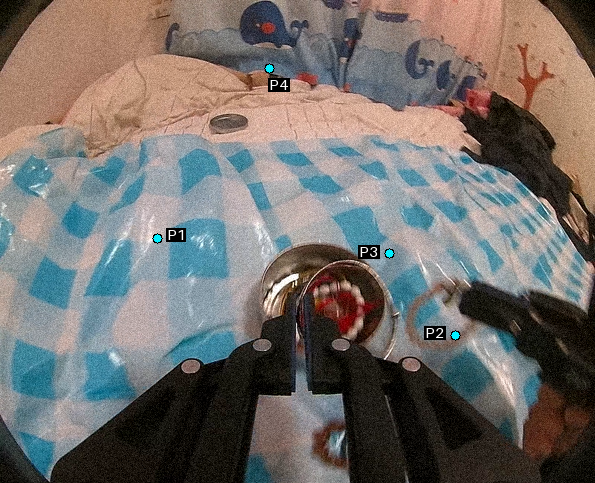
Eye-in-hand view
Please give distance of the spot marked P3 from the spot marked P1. 24.3 cm.
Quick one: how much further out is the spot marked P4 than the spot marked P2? 56.6 cm.
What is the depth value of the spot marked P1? 18.8 cm.
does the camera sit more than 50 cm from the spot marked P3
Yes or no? No.
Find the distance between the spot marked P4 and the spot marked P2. 102.8 cm.
